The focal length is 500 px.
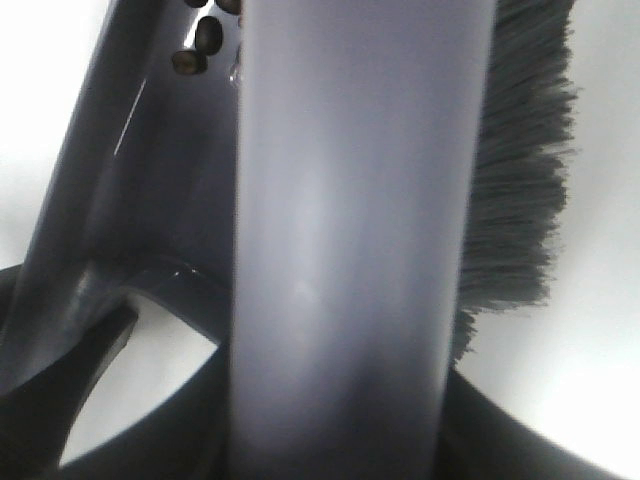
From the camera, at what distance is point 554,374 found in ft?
0.476

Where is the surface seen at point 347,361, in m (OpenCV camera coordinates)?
(0.004, 0.018, 0.066)

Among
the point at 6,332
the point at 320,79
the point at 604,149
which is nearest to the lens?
the point at 320,79

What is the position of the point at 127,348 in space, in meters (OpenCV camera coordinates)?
(-0.073, 0.048, 0.192)

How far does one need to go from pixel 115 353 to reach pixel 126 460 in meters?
0.132

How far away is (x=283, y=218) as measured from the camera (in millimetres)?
65

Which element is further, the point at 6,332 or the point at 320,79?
the point at 6,332

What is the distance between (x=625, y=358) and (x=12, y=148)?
0.651ft

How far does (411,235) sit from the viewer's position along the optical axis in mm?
65

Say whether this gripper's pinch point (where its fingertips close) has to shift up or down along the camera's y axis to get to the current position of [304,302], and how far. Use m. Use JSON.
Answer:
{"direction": "up", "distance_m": 0.021}

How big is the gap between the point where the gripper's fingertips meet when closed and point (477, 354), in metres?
0.056

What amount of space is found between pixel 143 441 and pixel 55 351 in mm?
134

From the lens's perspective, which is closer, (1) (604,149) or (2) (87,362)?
(1) (604,149)

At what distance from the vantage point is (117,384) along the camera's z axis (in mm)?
197

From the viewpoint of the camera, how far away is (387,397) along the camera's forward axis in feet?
0.225

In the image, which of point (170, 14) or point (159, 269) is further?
point (159, 269)

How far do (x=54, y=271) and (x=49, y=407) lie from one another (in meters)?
0.046

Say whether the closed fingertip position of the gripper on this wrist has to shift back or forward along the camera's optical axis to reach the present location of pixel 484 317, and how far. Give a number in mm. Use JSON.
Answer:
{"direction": "forward", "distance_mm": 25}

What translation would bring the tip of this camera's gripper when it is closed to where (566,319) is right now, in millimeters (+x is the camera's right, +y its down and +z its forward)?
(68, -4, 19)

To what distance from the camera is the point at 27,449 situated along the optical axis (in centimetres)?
12.4

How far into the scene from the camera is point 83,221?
0.160 metres

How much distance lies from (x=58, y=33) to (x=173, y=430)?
5.15 inches

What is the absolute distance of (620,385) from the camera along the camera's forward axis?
0.462 feet

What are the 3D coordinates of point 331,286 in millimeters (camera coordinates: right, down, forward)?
(1, 8, 65)

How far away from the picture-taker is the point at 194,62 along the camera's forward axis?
0.467 feet

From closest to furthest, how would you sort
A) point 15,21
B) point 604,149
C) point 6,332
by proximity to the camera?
point 604,149
point 15,21
point 6,332

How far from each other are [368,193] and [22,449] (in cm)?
11.6
